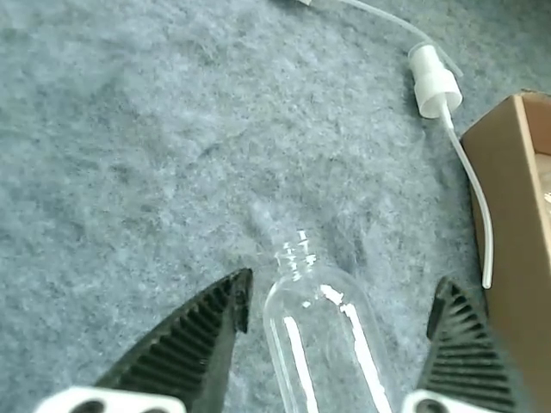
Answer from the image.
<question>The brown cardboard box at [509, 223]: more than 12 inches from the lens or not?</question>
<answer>no</answer>
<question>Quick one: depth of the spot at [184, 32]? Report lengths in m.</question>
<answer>approximately 0.203 metres</answer>
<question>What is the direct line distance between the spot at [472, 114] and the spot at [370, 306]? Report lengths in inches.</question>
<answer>approximately 5.7 inches</answer>
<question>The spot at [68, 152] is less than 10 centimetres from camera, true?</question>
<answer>no</answer>
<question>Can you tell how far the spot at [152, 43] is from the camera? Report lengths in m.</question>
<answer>approximately 0.195 metres</answer>
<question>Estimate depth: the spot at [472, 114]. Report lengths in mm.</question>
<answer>approximately 242 millimetres</answer>
